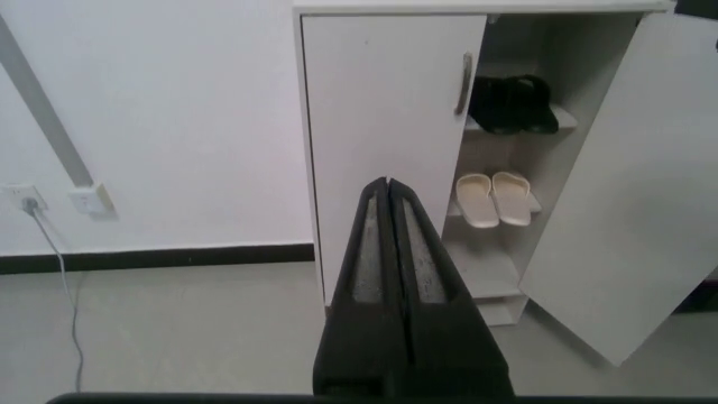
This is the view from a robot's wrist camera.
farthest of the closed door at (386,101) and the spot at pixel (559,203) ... spot at pixel (559,203)
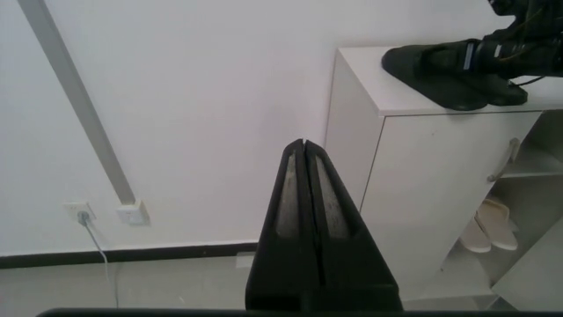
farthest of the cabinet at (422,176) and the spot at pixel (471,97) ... cabinet at (422,176)
